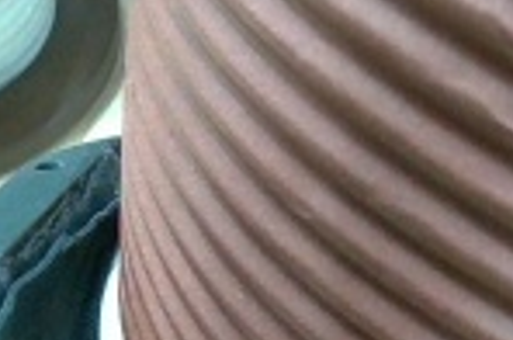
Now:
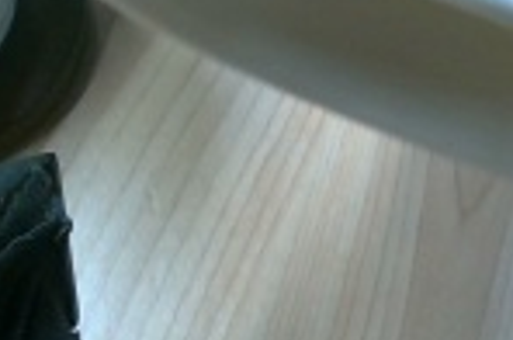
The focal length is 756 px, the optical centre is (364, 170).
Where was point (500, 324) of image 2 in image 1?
hidden
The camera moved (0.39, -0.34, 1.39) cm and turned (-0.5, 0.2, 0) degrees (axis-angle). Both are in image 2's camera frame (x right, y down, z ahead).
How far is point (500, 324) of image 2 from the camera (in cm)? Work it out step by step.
Match in image 1: hidden, so can't triangulate
Depth ≈ 19.4 cm
